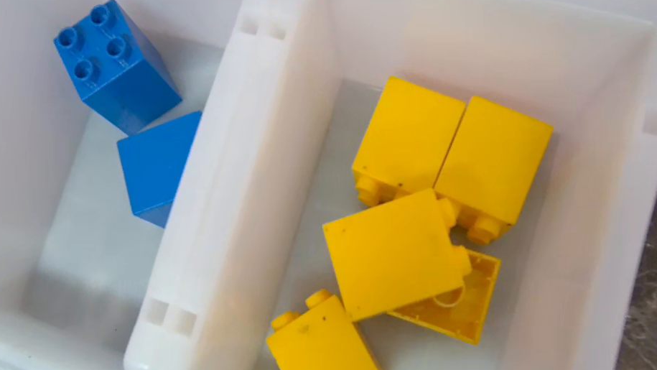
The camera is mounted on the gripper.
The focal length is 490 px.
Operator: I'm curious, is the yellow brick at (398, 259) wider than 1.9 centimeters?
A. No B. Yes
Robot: B
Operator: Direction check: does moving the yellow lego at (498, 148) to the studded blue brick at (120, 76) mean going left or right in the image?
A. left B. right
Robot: A
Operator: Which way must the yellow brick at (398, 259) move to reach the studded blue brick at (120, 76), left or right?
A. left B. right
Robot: A
